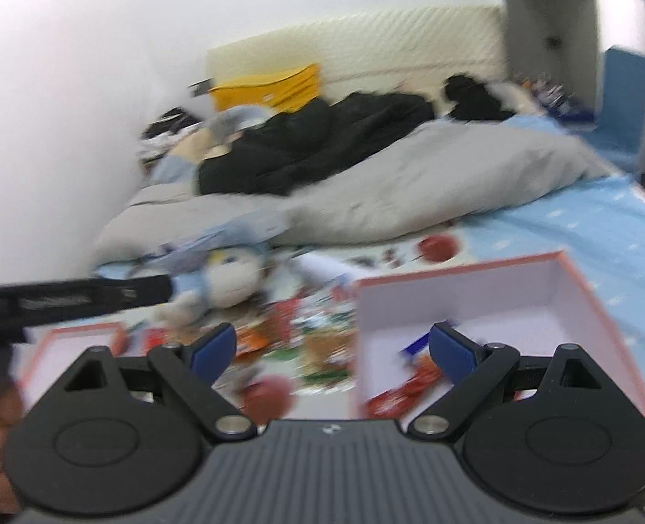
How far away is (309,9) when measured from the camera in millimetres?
1555

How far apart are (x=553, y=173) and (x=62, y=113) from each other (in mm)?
1911

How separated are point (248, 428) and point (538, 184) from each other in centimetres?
87.3

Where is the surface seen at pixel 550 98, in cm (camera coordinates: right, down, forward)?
(135.8, -96.3, 149.8)

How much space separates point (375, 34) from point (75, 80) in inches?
64.21

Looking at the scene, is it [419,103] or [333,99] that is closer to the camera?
[419,103]

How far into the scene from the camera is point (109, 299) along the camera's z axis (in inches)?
5.70

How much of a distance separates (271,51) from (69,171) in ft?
4.205

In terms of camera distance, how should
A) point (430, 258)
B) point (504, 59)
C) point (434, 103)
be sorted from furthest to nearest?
point (504, 59) > point (434, 103) > point (430, 258)

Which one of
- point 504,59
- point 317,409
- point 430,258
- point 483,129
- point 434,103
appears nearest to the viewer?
point 317,409

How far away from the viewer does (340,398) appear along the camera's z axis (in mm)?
469

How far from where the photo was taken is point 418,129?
2.925 feet

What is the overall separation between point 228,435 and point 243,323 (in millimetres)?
599

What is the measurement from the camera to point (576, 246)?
566mm

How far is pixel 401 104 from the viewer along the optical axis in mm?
913

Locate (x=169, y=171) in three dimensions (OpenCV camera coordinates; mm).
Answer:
(-659, -383, 1309)

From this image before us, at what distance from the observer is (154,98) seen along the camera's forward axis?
190.1cm

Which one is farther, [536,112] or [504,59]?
[504,59]

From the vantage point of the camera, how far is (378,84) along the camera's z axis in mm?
1722

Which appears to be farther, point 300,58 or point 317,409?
point 300,58

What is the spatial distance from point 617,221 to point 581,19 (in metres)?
1.485

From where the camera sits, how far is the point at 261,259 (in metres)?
0.703

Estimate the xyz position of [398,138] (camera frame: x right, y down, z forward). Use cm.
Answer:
(21.5, -35.0, 89.6)
